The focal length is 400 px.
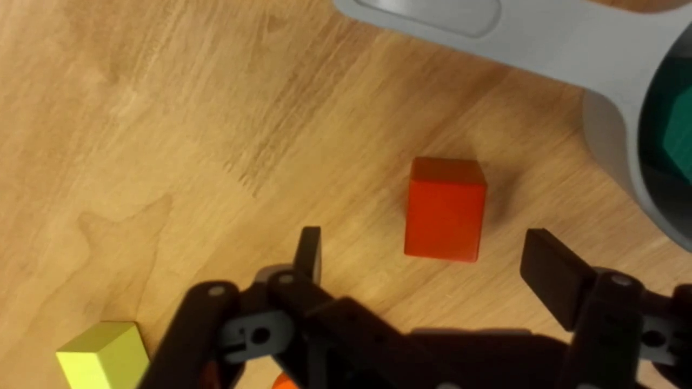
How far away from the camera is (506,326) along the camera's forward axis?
0.198 m

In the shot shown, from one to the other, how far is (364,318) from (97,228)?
19.8cm

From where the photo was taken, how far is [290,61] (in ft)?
0.569

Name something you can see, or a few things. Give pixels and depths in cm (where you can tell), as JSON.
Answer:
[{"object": "wooden table", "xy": [216, 135], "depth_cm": 19.2}, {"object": "grey cup", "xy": [608, 129], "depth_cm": 12.1}, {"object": "green block", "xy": [680, 132]}, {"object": "yellow block", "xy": [105, 356], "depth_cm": 22.3}, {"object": "orange block", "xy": [445, 216], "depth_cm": 14.7}]

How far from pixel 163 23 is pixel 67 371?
0.201 m

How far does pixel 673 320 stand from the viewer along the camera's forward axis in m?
0.110

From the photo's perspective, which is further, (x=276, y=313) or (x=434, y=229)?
(x=434, y=229)

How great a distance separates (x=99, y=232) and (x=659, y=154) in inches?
10.29

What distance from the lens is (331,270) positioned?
0.205 metres

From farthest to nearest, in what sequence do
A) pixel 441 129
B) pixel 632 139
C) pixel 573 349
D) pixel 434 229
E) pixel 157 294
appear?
pixel 157 294 → pixel 441 129 → pixel 434 229 → pixel 632 139 → pixel 573 349

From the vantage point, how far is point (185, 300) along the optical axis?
106 mm

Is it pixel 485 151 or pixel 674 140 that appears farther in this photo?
pixel 485 151

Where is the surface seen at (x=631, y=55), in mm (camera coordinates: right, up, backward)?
(70, 35, -98)

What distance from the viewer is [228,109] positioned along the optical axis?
18.6cm

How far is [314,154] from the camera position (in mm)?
185

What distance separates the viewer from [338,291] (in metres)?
0.208

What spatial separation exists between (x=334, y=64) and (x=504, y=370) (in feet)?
0.437

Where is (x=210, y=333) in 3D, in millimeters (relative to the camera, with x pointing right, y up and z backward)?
(-32, -32, -93)
